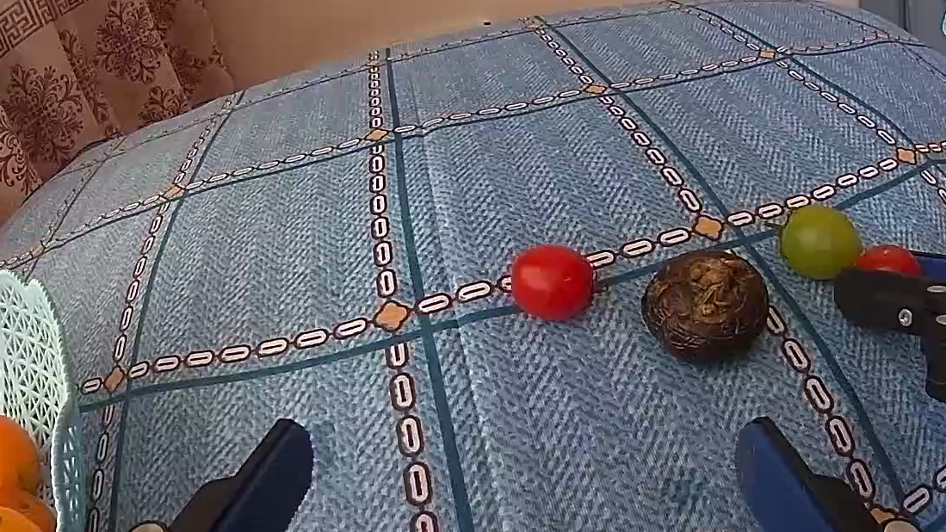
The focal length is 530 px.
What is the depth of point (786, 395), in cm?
15.0
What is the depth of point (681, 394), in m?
0.156
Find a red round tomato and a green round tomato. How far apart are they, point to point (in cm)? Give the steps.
Red round tomato: pixel (551, 277), depth ≈ 17.0 cm
Green round tomato: pixel (819, 238), depth ≈ 16.8 cm
Gap across the image ≈ 9.8 cm
Depth gap = 17.0 - 16.8 = 0.2 cm
Total distance = sqrt(gap across the image^2 + depth gap^2) = sqrt(9.8^2 + 0.2^2) = 9.8 cm
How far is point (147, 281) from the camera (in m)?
0.208
